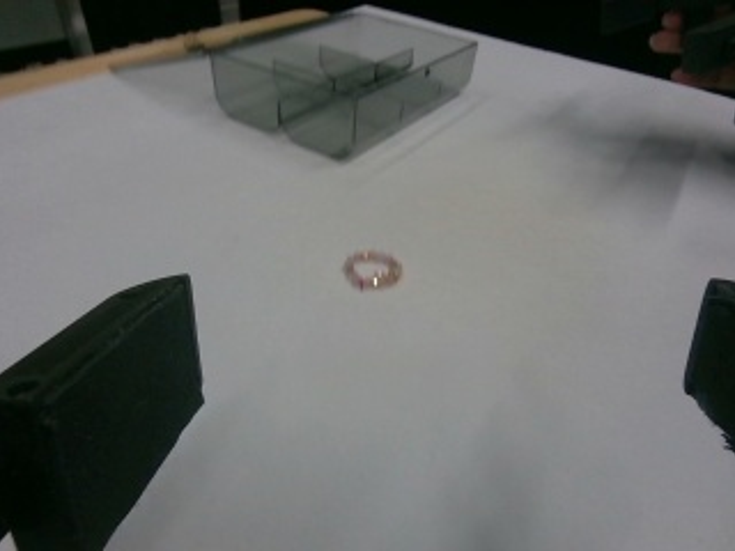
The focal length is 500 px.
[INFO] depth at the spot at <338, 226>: 277mm.
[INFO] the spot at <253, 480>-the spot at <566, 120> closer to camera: The spot at <253, 480>.
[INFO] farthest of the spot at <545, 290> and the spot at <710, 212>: The spot at <710, 212>.
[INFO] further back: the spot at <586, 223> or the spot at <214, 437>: The spot at <586, 223>.
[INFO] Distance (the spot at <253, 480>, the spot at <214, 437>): 22mm.
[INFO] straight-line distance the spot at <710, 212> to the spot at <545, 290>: 161mm.
